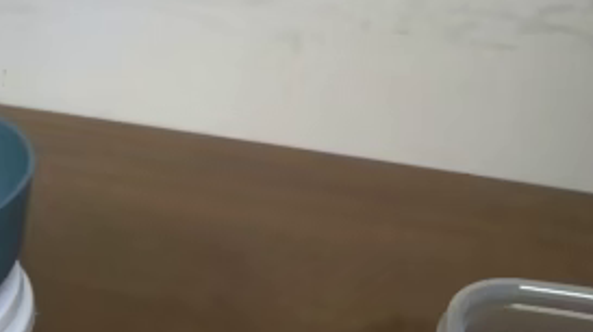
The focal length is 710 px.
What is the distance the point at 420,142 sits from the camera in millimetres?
620

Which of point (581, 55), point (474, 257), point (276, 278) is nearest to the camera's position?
point (276, 278)

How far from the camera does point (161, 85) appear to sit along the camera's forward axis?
0.631 m

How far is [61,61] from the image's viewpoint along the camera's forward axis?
63.4 centimetres

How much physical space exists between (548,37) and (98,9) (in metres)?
0.372

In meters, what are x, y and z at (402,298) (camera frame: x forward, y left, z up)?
(0.442, -0.066, -0.084)

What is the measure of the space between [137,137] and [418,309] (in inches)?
12.04

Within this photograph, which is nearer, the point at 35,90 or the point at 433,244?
the point at 433,244

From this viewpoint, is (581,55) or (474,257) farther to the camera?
(581,55)

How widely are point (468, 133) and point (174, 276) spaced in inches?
11.81

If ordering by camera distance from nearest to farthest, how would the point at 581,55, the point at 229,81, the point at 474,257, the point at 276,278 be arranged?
the point at 276,278
the point at 474,257
the point at 581,55
the point at 229,81

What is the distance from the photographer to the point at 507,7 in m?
0.568

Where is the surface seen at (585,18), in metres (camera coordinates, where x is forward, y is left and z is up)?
(0.564, -0.221, 0.113)

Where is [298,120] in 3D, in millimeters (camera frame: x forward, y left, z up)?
(627, -1, 39)

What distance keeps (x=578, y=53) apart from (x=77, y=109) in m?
0.434

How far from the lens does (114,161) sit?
0.573 metres

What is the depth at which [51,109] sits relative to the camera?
654 mm

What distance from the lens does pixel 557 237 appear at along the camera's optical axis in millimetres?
539

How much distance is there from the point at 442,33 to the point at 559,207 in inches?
6.73

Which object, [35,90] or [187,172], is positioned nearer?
[187,172]

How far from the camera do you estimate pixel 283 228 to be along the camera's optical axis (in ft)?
1.651

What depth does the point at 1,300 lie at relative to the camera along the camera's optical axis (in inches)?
12.98

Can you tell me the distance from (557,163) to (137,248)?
364mm
